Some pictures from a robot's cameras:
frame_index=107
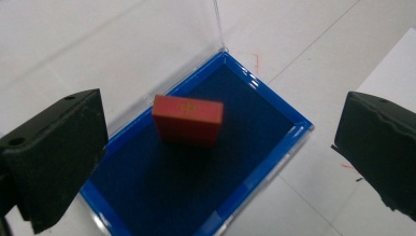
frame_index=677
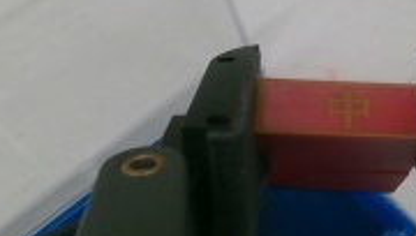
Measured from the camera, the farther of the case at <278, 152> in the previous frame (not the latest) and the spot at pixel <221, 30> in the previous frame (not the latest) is the spot at pixel <221, 30> in the previous frame (not the latest).
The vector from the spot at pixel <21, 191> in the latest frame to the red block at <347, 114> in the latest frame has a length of 13.8cm.
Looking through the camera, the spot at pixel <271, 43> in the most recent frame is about 20.9cm away.
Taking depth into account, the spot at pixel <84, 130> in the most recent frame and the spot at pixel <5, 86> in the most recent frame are 3.8cm apart.
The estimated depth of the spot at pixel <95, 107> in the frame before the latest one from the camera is 8.1cm.
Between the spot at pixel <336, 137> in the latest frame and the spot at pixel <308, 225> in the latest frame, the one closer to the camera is the spot at pixel <336, 137> in the latest frame.
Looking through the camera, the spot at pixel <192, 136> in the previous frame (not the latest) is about 12.9cm away.
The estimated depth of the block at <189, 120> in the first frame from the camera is 10.9cm.
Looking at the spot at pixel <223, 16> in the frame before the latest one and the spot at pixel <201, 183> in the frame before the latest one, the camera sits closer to the spot at pixel <201, 183> in the frame before the latest one.
